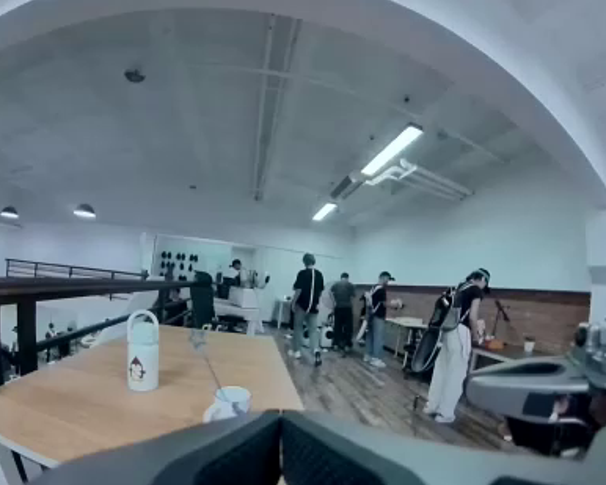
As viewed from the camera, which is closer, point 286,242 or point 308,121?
point 308,121

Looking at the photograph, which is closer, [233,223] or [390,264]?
[390,264]

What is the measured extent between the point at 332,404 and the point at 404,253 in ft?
10.854

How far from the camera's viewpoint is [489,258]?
9.158 feet

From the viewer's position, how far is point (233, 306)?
281.2 centimetres

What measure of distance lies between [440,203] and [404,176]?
3.704ft

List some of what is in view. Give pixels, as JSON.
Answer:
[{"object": "cup", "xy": [231, 401]}]

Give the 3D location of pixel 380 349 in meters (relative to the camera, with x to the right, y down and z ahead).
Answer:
(1.303, 1.697, 3.511)

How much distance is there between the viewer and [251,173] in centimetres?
506.9

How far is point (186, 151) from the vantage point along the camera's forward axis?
13.945 feet

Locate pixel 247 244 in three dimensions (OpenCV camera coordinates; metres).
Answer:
(-1.288, 0.016, 5.424)

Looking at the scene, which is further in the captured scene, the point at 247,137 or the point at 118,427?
the point at 247,137

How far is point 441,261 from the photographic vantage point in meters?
3.579

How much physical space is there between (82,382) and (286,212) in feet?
17.960

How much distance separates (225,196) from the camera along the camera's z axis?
5.577 metres

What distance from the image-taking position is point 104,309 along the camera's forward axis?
377.9 centimetres

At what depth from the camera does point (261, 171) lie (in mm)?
4842

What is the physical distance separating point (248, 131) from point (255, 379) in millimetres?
3858
